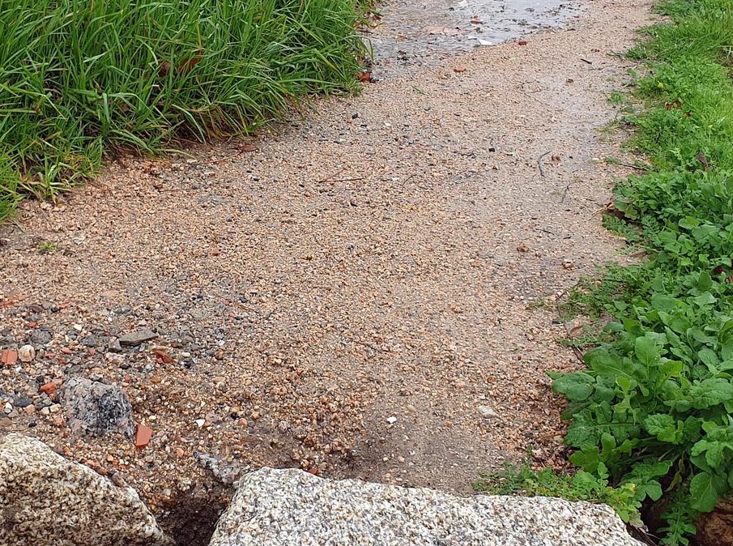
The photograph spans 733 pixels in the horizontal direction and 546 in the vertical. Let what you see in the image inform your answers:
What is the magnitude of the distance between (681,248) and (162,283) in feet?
5.68

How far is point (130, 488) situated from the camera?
2328mm

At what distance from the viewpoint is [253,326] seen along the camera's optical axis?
3018mm

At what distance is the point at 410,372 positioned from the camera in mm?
2941

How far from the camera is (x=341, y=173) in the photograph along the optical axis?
4.14m

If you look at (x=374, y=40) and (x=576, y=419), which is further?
(x=374, y=40)

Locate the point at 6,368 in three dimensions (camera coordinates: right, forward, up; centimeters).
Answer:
(-92, 263, -25)

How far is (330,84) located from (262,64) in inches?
21.0

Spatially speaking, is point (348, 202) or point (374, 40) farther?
point (374, 40)

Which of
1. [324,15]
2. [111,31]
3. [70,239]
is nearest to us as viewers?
[70,239]

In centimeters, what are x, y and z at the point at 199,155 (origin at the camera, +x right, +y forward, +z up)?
(-66, 410, 46)

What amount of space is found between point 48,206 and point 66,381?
3.23ft

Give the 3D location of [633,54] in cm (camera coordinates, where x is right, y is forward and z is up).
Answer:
(145, 584, 120)

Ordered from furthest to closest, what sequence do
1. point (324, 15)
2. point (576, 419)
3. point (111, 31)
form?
1. point (324, 15)
2. point (111, 31)
3. point (576, 419)

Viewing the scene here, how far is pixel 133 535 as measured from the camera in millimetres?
2265

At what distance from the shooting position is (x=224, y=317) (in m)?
3.03

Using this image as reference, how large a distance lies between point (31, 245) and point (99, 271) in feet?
0.83

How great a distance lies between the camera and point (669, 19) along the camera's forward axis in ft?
21.8

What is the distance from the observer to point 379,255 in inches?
139

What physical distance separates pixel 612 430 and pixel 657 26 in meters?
4.27

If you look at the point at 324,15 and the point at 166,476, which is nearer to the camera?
the point at 166,476

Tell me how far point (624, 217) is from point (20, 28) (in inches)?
90.0

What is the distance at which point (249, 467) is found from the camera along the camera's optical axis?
8.24ft
